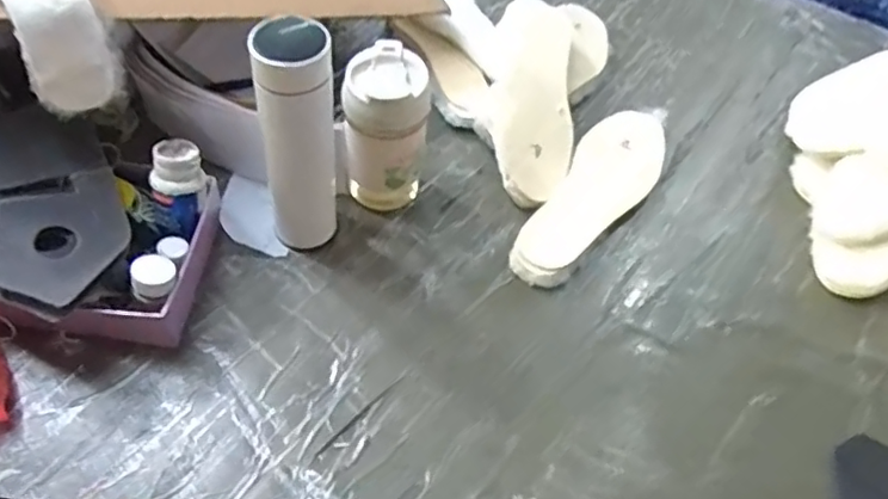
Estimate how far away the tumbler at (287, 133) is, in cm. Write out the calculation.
Edge pixels: (288, 15), (301, 251)
Real span ≈ 22.2 cm
Span in pixels = √((301 - 288)² + (251 - 15)²) = 236 px
Focal length ≈ 680 px
Depth = focal length × real span / span in pixels = 680 × 22.2 / 236 = 64.0 cm
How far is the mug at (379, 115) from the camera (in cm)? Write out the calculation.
Edge pixels: (385, 39), (385, 211)
Real span ≈ 17.5 cm
Span in pixels = 211 - 39 = 172 px
Depth = focal length × real span / span in pixels = 680 × 17.5 / 172 = 69.2 cm
